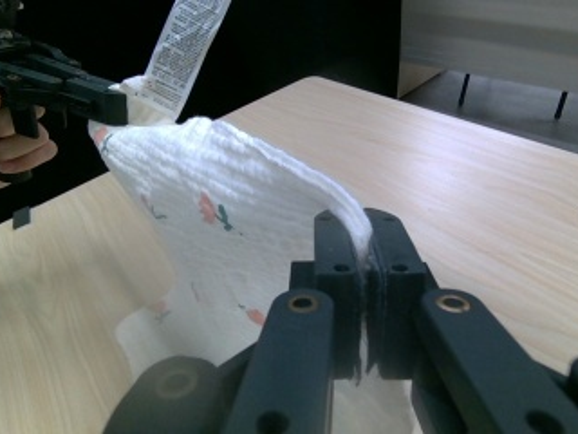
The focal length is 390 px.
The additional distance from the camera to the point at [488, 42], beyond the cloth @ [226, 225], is one thousand two hundred sixty-one millimetres.
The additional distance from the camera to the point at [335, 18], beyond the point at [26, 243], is six hundred thirty-seven millimetres.
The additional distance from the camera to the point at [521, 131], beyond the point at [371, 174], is one thousand one hundred fifty-one millimetres.
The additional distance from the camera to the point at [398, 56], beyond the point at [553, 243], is one thousand seventy-one millimetres.
